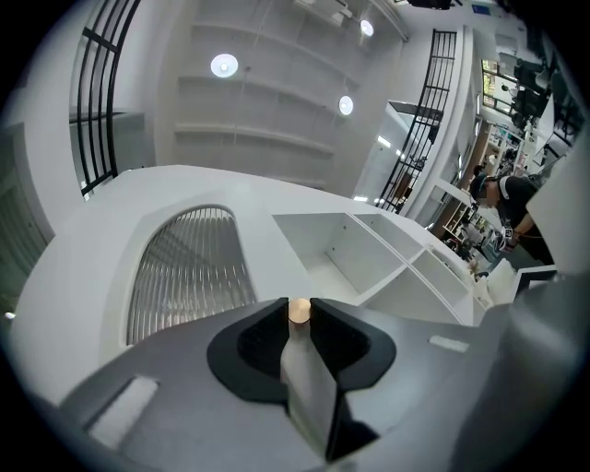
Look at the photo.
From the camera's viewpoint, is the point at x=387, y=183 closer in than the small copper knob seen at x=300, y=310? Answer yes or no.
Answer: No.
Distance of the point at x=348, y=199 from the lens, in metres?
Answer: 1.674
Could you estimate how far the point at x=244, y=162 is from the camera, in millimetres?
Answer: 3615
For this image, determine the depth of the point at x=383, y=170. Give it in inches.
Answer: 192.4
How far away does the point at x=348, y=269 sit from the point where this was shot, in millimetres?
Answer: 582
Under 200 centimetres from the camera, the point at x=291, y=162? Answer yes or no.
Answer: No.
